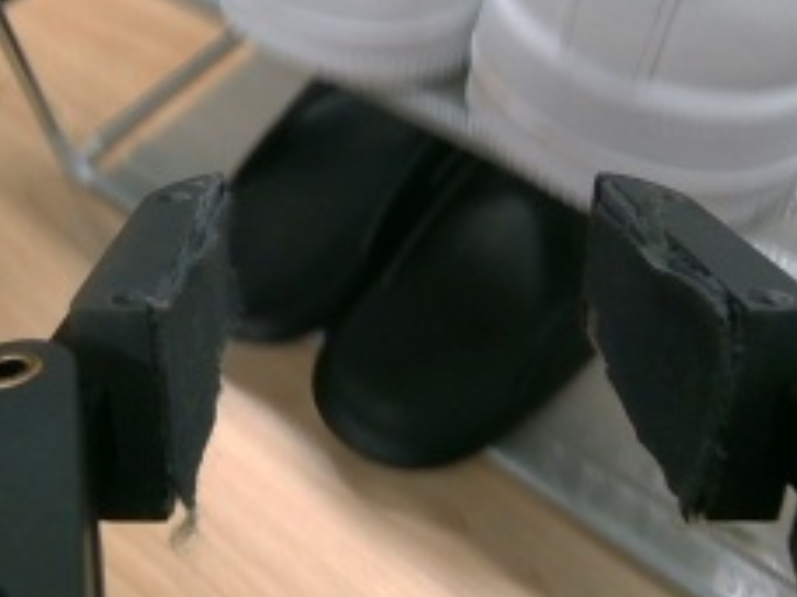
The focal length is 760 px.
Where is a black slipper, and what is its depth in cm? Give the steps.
Location: (459, 343)
Edge pixels: (390, 270), (549, 396)
Size in the image = sqrt((549 - 390)**2 + (396 - 270)**2) = 203 px
True size ~ 8.9 cm
Depth = focal length * true size / size in the image = 760 * 8.9 / 203 = 33.3 cm
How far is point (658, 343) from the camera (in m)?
0.080
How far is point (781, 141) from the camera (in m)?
0.174
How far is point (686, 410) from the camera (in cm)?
7.5
